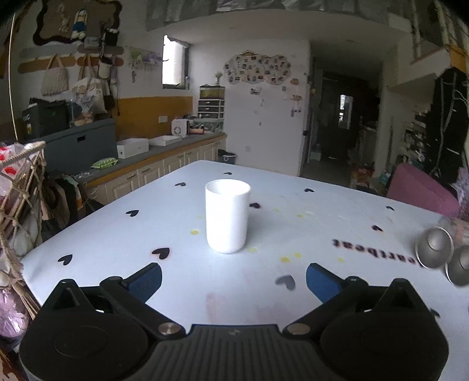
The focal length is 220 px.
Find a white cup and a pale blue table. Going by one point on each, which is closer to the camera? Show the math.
White cup: at (227, 215), depth ~ 29.1 cm
Pale blue table: at (337, 223), depth ~ 42.5 cm
Compare the depths: 29.1 < 42.5
Answer: white cup
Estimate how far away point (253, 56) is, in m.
2.301
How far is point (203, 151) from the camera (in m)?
2.495
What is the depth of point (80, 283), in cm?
24.0
